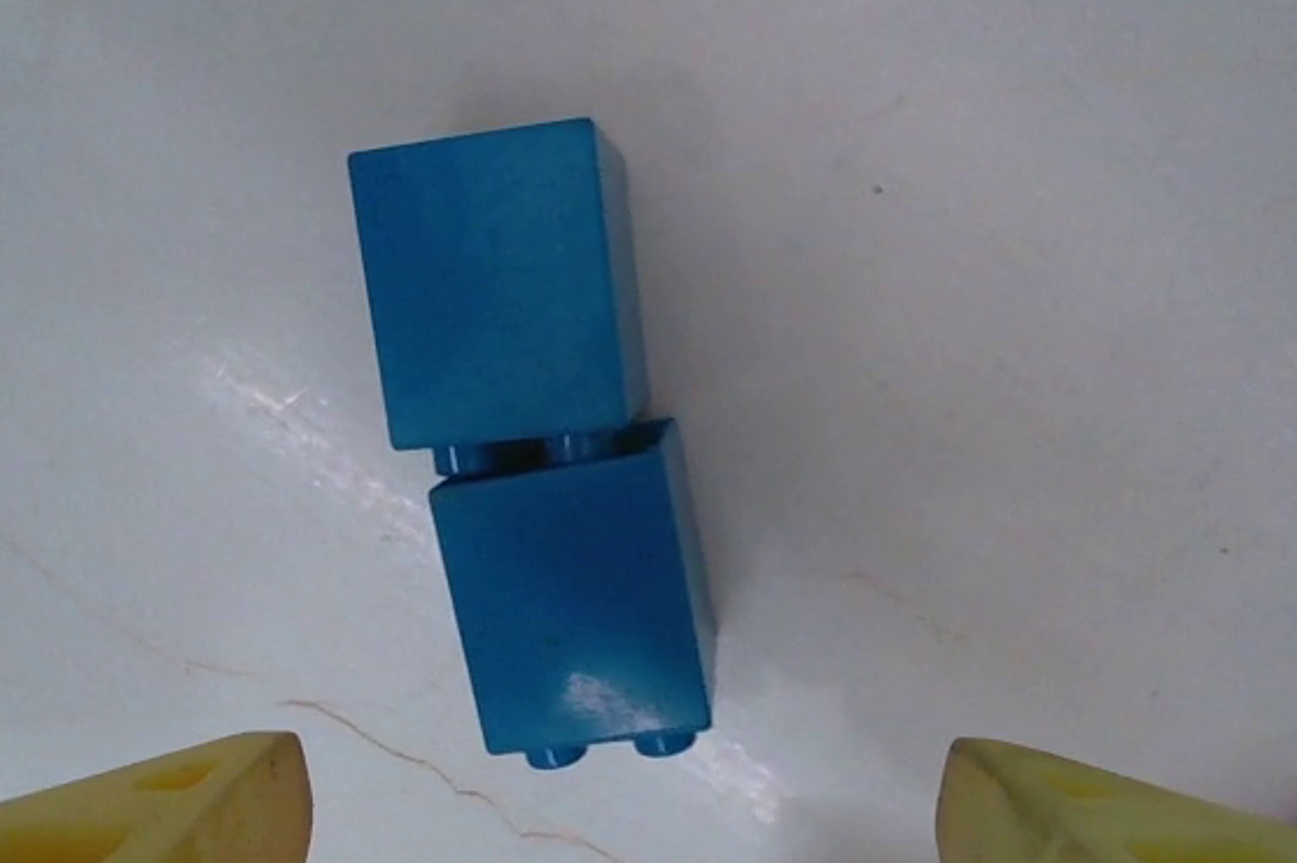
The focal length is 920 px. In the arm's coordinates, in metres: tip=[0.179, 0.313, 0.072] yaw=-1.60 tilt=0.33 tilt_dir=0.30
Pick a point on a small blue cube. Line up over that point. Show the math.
Small blue cube: pixel (575, 558)
Spot straight below the gripper: (649, 675)
Gap right in the picture: about -0.009 m
Gap up in the picture: about 0.016 m
Picture right, in the arm's axes = (cos(yaw), sin(yaw)) = (cos(-1.60), sin(-1.60)) = (-0.029, -1.000)
Picture up, in the arm's axes = (-sin(yaw), cos(yaw)) = (1.000, -0.029)
Move = gap right * picture right + gap up * picture up = -0.009 * (-0.029, -1.000) + 0.016 * (1.000, -0.029) = (0.016, 0.009) m
Target = tip + move = (0.179, 0.313) + (0.016, 0.009) = (0.195, 0.322) m
Distance to move = sqrt(0.016^2 + 0.009^2) = 0.018 m
Lined up already (within 0.02 m)? 0.018 < 0.02, so yes
